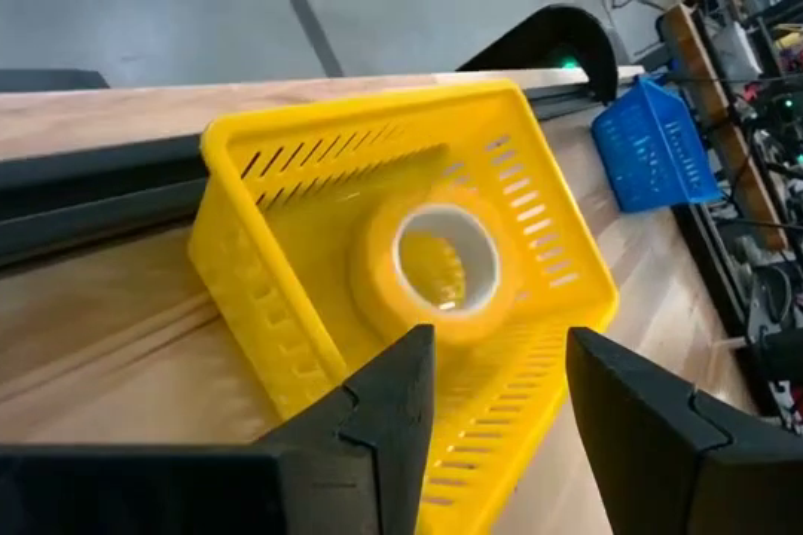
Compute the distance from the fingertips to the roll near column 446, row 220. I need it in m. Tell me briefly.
0.096 metres.
